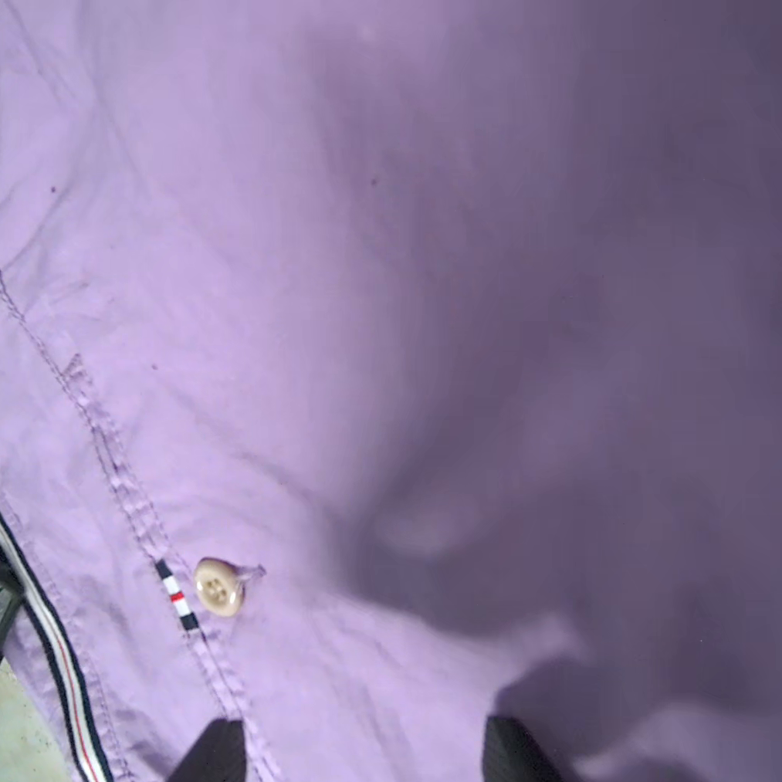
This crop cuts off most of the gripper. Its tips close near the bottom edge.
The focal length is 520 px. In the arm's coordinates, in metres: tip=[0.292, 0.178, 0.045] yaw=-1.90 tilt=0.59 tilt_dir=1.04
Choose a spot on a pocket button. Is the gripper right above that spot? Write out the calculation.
Pocket button: pixel (218, 598)
Where the gripper would land: (400, 670)
Offset right in the image ~ -0.052 m
Offset up in the image ~ -0.001 m
Image right, in the arm's axes = (cos(yaw), sin(yaw)) = (cos(-1.90), sin(-1.90)) = (-0.323, -0.946)
Image up, in the arm's axes = (-sin(yaw), cos(yaw)) = (0.946, -0.323)
Move = offset right * image right + offset up * image up = -0.052 * (-0.323, -0.946) + (-0.001) * (0.946, -0.323) = (0.016, 0.050) m
Target = tip + move = (0.292, 0.178) + (0.016, 0.050) = (0.308, 0.228) m
Length of the move = sqrt(0.016**2 + 0.050**2) = 0.052 m
Lined up (within 0.02 m)? 0.052 >= 0.02, so no
